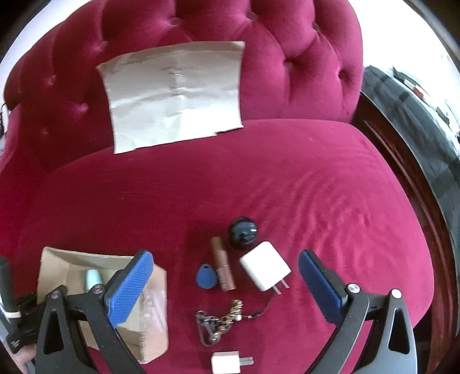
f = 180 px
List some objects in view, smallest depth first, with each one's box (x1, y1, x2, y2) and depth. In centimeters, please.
1. metal keychain: [195, 299, 243, 347]; 17.6 cm
2. light blue bottle: [85, 269, 103, 292]; 18.7 cm
3. white power adapter: [240, 241, 291, 294]; 20.0 cm
4. brown tube: [211, 237, 235, 291]; 20.1 cm
5. black ball: [228, 217, 258, 249]; 21.2 cm
6. blue key fob: [196, 264, 218, 289]; 21.5 cm
7. beige paper sheet: [98, 41, 245, 153]; 33.2 cm

